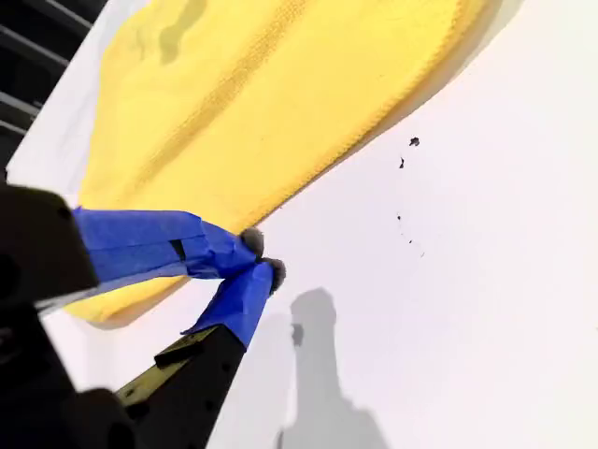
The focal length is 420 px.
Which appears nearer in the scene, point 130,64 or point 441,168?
point 441,168

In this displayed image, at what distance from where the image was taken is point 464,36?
0.507 feet

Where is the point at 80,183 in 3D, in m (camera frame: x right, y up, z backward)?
(-0.218, 0.040, -0.418)

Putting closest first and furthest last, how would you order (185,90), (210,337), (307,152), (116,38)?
(210,337)
(307,152)
(185,90)
(116,38)

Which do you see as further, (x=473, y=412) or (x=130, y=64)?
(x=130, y=64)

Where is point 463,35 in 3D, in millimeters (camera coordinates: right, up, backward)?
(59, 69, -155)

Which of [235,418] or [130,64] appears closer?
[235,418]

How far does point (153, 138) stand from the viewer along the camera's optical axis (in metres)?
0.307

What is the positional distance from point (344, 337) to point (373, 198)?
51 mm

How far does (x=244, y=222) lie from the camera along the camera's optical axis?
200mm

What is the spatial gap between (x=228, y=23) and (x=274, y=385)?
234 mm

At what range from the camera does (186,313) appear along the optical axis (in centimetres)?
21.2

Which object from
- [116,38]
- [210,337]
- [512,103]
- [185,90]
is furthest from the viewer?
[116,38]

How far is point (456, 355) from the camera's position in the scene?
0.395 ft

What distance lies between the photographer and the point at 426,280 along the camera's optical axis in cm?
13.3

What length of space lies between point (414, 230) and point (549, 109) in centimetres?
5.3

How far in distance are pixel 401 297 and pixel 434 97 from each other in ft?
0.243

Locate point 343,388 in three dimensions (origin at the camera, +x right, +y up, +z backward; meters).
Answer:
(0.014, -0.054, -0.140)

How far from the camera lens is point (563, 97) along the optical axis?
0.404 feet

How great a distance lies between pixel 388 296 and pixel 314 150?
0.075 m

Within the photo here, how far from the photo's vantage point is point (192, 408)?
8.2cm

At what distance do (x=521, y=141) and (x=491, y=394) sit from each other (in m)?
0.073

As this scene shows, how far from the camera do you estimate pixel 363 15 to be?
0.621 feet
